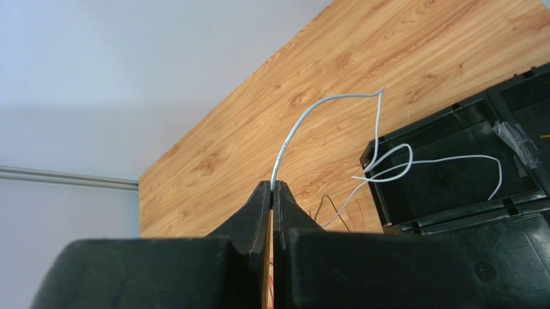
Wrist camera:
[request] Estimate how far from the lens the spot at [539, 109] is. In cm, please.
[reply] 31.6 centimetres
[request] Estimate how far from the lens the spot at [100, 61] is. In cm, please.
[reply] 56.1 centimetres
[request] Estimate how far from the lens the spot at [471, 137] is. In cm, please.
[reply] 35.7 centimetres
[request] Estimate how far from the lens the spot at [387, 208] is. In cm, please.
[reply] 37.4 centimetres
[request] Estimate how far from the lens the spot at [13, 21] is. In cm, please.
[reply] 45.9 centimetres
